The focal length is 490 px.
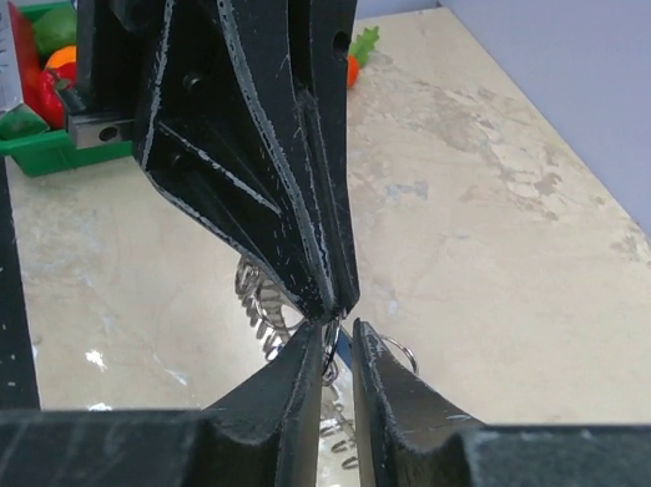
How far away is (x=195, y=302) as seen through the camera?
503 mm

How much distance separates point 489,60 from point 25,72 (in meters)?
0.641

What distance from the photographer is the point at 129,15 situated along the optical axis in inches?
5.07

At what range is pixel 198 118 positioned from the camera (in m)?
0.157

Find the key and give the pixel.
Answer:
(332, 364)

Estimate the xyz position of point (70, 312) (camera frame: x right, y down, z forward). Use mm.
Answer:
(-252, 68, 487)

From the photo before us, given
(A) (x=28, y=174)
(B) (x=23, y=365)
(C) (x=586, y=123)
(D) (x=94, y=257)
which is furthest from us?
(C) (x=586, y=123)

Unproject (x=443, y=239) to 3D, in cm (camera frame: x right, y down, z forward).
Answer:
(13.9, -0.4, 57.6)

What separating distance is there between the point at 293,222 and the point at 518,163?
58.9 cm

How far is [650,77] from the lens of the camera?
22.23 inches

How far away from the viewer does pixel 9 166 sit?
58.3 cm

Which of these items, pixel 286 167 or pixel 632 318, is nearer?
pixel 286 167

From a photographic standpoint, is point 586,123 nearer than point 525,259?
No

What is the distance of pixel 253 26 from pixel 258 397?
88 millimetres

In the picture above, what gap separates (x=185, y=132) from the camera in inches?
6.10

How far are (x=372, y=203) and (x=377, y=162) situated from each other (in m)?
0.069

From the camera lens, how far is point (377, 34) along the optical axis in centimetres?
72.5

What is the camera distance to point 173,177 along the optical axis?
0.553 feet
